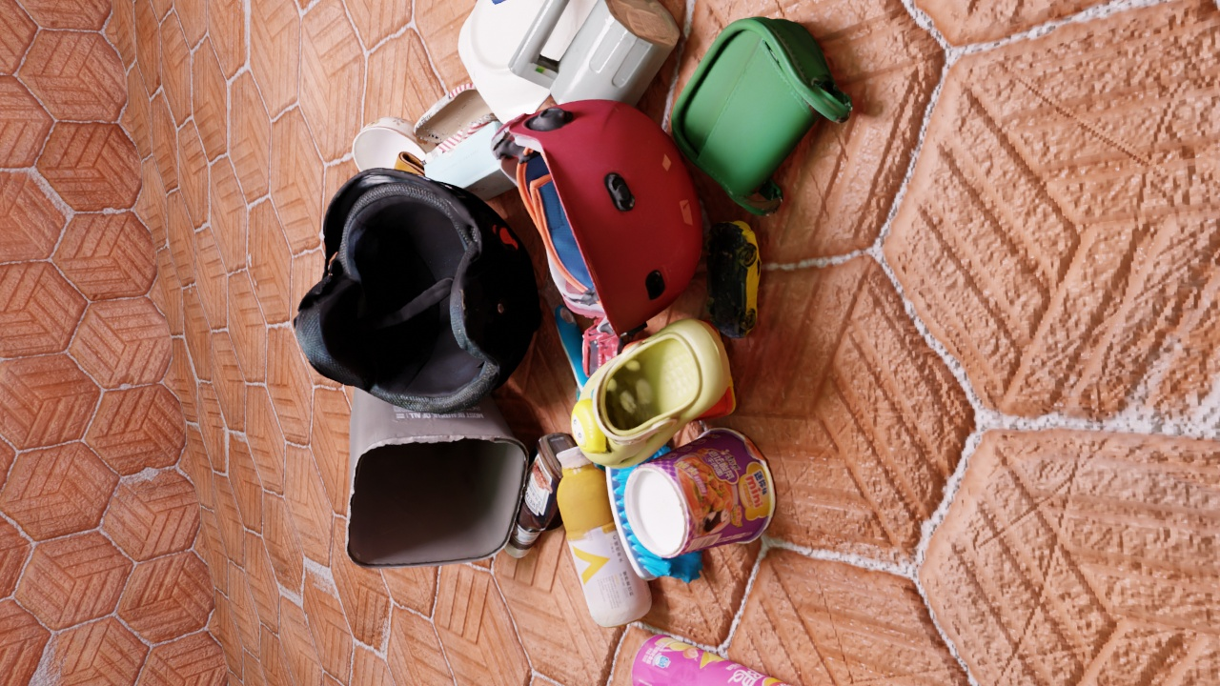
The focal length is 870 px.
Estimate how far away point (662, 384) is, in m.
0.682
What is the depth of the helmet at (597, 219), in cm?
74.4
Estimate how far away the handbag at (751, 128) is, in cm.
68.7
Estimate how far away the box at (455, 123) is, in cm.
103.4
